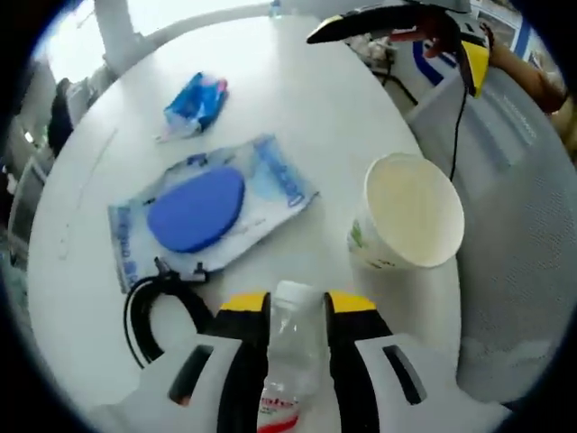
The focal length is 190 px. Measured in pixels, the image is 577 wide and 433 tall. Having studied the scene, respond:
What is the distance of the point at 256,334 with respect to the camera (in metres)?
0.066

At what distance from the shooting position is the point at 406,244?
3.33 inches

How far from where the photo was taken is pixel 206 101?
0.230 meters

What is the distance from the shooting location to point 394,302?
13.6 cm

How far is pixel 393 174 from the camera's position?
0.340 feet

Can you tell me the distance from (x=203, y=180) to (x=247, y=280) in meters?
0.106

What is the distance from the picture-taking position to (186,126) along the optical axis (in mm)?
200

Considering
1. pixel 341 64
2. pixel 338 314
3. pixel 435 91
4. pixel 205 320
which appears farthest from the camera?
pixel 341 64

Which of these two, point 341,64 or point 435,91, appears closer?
point 435,91

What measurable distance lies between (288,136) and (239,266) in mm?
152

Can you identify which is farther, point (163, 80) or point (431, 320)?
point (163, 80)

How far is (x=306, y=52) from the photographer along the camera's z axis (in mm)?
362

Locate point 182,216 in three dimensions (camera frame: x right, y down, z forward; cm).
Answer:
(-10.5, 0.4, 15.5)

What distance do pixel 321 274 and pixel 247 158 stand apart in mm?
131

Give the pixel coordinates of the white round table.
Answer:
(333, 108)

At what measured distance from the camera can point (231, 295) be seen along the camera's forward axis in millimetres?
138

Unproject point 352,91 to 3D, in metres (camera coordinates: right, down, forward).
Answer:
(0.096, -0.205, 0.269)

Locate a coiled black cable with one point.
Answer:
(154, 303)

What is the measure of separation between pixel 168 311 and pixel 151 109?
36.9 cm

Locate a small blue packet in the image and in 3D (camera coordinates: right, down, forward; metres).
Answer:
[194, 104], at (-0.151, -0.160, 0.222)

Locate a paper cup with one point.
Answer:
(408, 219)
